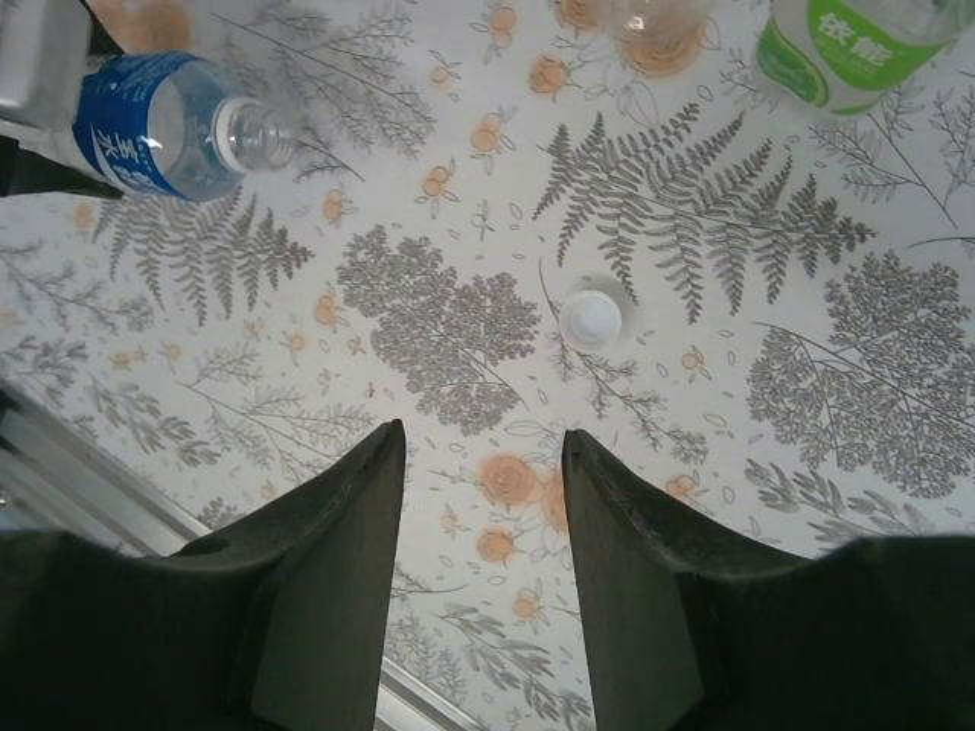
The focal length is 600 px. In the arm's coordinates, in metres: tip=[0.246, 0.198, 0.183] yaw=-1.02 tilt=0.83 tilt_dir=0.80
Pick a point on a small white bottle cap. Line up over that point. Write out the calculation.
Small white bottle cap: pixel (591, 317)
Spot straight below the gripper: (572, 376)
Offset right in the image: about 0.010 m
Offset up in the image: about 0.030 m
Image right, in the arm's axes = (cos(yaw), sin(yaw)) = (cos(-1.02), sin(-1.02)) = (0.523, -0.852)
Image up, in the arm's axes = (-sin(yaw), cos(yaw)) = (0.852, 0.523)
Move = offset right * image right + offset up * image up = 0.010 * (0.523, -0.852) + 0.030 * (0.852, 0.523) = (0.031, 0.007) m
New position = tip + move = (0.246, 0.198) + (0.031, 0.007) = (0.277, 0.205) m
Length of the move = sqrt(0.031^2 + 0.007^2) = 0.032 m
Lined up to begin with (within 0.02 m)? 0.032 >= 0.02, so no
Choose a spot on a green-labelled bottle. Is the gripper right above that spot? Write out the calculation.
Green-labelled bottle: pixel (853, 38)
Spot straight below the gripper: (572, 376)
Offset right in the image: about 0.102 m
Offset up in the image: about 0.123 m
Image right, in the arm's axes = (cos(yaw), sin(yaw)) = (cos(-1.02), sin(-1.02)) = (0.523, -0.852)
Image up, in the arm's axes = (-sin(yaw), cos(yaw)) = (0.852, 0.523)
Move = offset right * image right + offset up * image up = 0.102 * (0.523, -0.852) + 0.123 * (0.852, 0.523) = (0.158, -0.023) m
New position = tip + move = (0.246, 0.198) + (0.158, -0.023) = (0.404, 0.175) m
Length of the move = sqrt(0.158^2 + (-0.023)^2) = 0.160 m
Lined up (within 0.02 m)? 0.160 >= 0.02, so no
